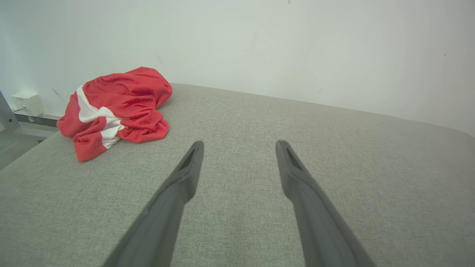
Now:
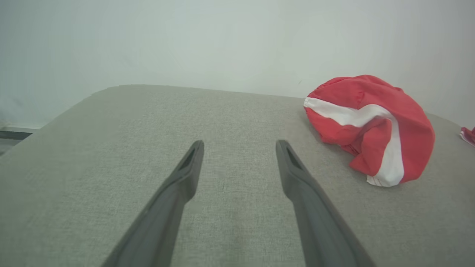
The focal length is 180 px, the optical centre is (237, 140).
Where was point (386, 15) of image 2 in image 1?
[413, 27]
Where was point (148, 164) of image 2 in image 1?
[183, 153]
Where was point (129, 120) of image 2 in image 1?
[163, 113]
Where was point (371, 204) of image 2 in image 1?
[390, 208]
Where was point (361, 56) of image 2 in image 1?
[385, 66]
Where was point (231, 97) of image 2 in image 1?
[255, 99]
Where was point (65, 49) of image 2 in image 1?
[103, 46]
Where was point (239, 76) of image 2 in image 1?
[262, 79]
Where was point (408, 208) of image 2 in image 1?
[427, 216]
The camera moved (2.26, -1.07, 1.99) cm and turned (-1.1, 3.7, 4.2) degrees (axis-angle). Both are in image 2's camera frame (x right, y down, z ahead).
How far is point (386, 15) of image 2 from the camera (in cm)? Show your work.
Match in image 1: (413, 27)
Lens distortion: too large to triangulate
Depth ≈ 53.4 cm
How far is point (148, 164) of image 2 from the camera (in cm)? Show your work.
Match in image 1: (183, 153)
Lens distortion: small
Without the rotation = (183, 153) rotated by (1.1, -3.7, -4.2) degrees = (171, 154)
Disparity in x = 171 − 148 = 23 px
Pixels from centre = 171 − 237 = -66 px
Depth = (focal length × move right − pixels from centre × move ahead) ÷ disparity = (180 × 2.26 − (-66) × 1.99) ÷ 23 = (406.8 − (-131.34)) ÷ 23 = 538.14 ÷ 23 = 23.4 cm
